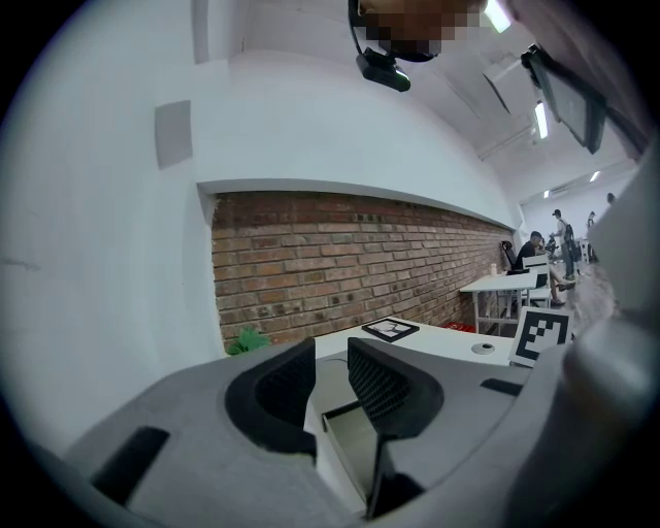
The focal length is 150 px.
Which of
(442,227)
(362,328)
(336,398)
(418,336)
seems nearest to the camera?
(336,398)

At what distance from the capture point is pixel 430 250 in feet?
3.327

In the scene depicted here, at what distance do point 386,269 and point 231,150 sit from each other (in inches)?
36.96

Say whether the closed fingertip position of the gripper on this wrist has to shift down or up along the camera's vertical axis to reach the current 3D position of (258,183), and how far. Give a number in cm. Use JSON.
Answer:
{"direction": "up", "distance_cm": 37.3}

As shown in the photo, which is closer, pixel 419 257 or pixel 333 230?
pixel 333 230

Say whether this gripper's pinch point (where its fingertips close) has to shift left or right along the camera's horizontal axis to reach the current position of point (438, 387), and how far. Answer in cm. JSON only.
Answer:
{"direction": "right", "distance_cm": 3.1}

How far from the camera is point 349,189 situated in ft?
2.343

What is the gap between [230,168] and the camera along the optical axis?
1.577ft

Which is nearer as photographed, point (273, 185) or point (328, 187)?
point (273, 185)

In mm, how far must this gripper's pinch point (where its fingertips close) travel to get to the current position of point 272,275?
580

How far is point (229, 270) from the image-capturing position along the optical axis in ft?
1.875

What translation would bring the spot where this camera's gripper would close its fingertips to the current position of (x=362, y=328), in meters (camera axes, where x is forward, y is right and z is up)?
(0.561, 0.137, -0.246)

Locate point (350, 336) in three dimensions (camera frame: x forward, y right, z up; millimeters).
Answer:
(614, 81, -311)

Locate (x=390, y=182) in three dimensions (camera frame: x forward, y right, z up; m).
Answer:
(0.753, 0.321, 0.437)

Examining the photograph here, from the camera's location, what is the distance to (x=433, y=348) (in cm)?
38.3

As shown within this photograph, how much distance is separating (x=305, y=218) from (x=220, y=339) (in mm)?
646

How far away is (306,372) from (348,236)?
0.735 m

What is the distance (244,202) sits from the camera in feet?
2.073

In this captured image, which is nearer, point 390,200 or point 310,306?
point 310,306

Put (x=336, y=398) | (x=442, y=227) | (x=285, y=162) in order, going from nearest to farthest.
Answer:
(x=336, y=398), (x=285, y=162), (x=442, y=227)

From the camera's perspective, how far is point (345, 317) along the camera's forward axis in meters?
0.716

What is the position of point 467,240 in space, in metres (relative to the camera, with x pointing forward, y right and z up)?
(1.287, 1.407, 0.228)

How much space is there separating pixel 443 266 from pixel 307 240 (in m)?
1.050

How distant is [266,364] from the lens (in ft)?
0.229

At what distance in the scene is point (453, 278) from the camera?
42.57 inches

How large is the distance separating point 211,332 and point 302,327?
0.360 metres

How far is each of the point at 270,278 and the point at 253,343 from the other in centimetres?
26.6
